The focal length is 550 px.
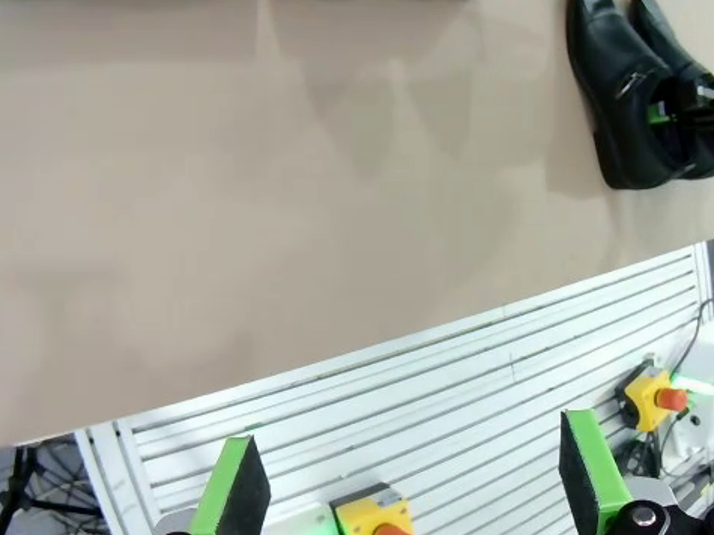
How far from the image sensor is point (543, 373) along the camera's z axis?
28.22 inches

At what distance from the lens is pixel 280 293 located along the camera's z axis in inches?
16.85

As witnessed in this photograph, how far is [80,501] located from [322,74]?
1106mm

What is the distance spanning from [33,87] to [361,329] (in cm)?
33.1

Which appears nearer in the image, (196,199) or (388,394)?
(196,199)

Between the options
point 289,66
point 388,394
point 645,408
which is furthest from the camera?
point 645,408

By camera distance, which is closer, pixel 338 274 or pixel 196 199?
pixel 196 199

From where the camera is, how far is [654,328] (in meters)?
0.822

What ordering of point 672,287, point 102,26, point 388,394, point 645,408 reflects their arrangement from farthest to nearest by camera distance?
point 672,287, point 645,408, point 388,394, point 102,26

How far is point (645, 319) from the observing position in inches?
31.93

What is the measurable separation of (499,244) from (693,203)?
377mm

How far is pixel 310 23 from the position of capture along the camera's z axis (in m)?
0.439

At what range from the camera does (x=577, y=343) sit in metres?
0.745

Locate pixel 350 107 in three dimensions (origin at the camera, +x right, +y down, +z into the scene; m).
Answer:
(-0.006, -0.137, 0.454)

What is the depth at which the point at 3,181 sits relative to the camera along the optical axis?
0.339m

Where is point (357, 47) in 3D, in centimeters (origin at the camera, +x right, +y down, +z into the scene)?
(-0.3, -19.5, 45.6)

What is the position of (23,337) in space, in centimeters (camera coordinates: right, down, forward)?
(-24.5, 4.8, 34.5)

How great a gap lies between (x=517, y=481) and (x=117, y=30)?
716mm

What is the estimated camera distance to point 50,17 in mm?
349

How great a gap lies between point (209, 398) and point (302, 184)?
0.251 m

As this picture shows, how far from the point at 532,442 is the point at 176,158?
59.5 cm

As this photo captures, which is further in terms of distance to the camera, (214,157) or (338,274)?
(338,274)

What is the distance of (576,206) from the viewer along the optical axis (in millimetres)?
563
